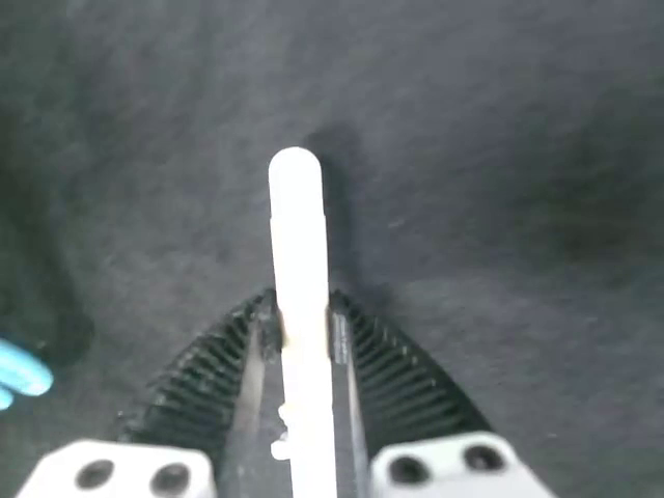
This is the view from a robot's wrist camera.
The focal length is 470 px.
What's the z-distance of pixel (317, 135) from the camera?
Roughly 107 mm

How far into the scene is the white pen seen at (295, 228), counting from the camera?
Roughly 109 mm

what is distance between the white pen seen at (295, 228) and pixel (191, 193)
Roughly 30 mm

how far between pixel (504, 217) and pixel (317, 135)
Roughly 49 mm

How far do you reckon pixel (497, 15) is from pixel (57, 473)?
Roughly 110 mm

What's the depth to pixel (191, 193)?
Roughly 119 mm

